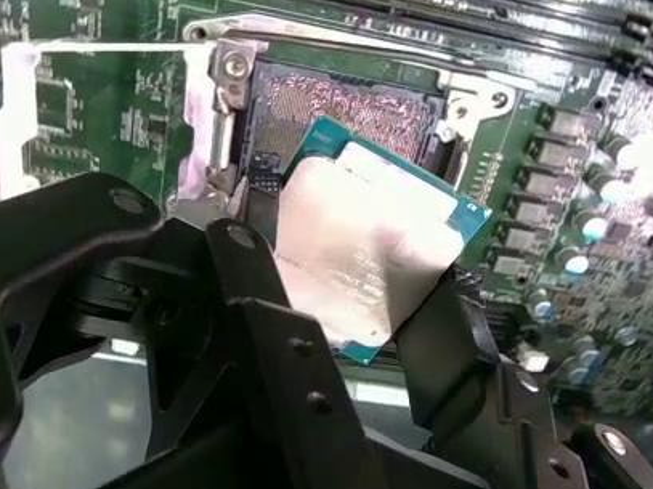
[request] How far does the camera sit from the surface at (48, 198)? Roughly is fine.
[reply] 9 cm
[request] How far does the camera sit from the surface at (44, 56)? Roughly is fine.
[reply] 19 cm
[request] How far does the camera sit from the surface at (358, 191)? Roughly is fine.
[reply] 14 cm
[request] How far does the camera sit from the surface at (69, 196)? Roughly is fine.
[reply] 10 cm
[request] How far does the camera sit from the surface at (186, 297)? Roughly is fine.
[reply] 10 cm
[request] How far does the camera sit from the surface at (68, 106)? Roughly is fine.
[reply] 20 cm
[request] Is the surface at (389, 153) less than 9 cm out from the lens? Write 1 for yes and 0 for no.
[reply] 0
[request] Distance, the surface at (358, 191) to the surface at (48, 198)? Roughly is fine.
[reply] 7 cm
